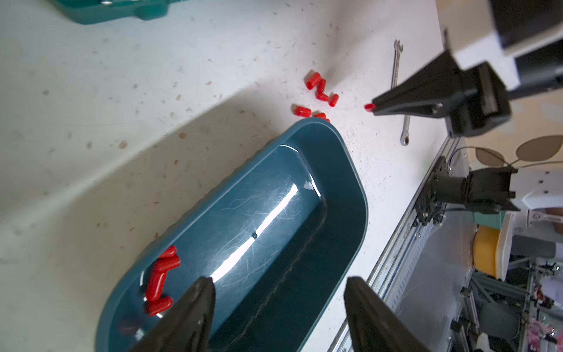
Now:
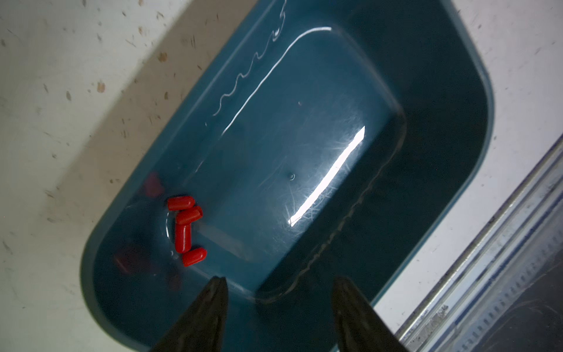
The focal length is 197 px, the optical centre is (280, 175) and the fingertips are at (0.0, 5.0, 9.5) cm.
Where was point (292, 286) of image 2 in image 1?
[242, 334]
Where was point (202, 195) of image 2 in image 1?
[183, 246]
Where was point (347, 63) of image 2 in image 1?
[298, 167]
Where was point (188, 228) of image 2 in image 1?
[164, 275]
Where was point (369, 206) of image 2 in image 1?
[303, 263]
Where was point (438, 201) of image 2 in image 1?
[343, 261]
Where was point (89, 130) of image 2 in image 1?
[97, 176]
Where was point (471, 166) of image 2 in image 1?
[360, 239]
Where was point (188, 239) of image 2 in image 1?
[161, 286]
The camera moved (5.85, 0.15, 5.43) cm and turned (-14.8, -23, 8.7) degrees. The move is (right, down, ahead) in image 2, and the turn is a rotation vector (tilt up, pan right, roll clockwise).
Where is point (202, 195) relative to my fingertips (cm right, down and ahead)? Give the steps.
In image 1: (183, 246)
Lens distortion: small
With the camera's turn undone = (183, 246) rotated by (14.8, 23, -8.7) degrees = (278, 194)
Parallax in x = 278 - 202 = 76 px
Pixels from centre = 278 - 280 = -2 px
Depth = (focal length * move right - pixels from centre * move ahead) / parallax = (197 * 5.85 - (-2) * 5.43) / 76 = (1152.45 - (-10.86)) / 76 = 1163.31 / 76 = 15.3 cm
Right of the camera = (x - centre x) * depth / focal length = (202 - 280) * 15.3 / 197 = -6.1 cm
Down from the camera = (y - centre y) * depth / focal length = (195 - 175) * 15.3 / 197 = 1.6 cm
From the fingertips = (right, down, depth) - fingertips = (-6.1, 1.6, 15.3) - (0.0, 5.0, 9.5) = (-6.1, -3.4, 5.8) cm
Between the fingers? no
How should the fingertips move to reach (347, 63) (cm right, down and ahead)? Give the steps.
In image 1: (298, 167)
Lens distortion: small
With the camera's turn undone = (298, 167) rotated by (14.8, 23, -8.7) degrees = (383, 99)
Parallax in x = 383 - 347 = 36 px
Pixels from centre = 383 - 280 = 103 px
Depth = (focal length * move right - pixels from centre * move ahead) / parallax = (197 * 5.85 - 103 * 5.43) / 36 = (1152.45 - 559.29) / 36 = 593.16 / 36 = 16.5 cm
Right of the camera: about 5.6 cm
Down from the camera: about -8.9 cm
From the fingertips = (right, down, depth) - fingertips = (5.6, -8.9, 16.5) - (0.0, 5.0, 9.5) = (5.6, -13.9, 7.0) cm
Between the fingers? no
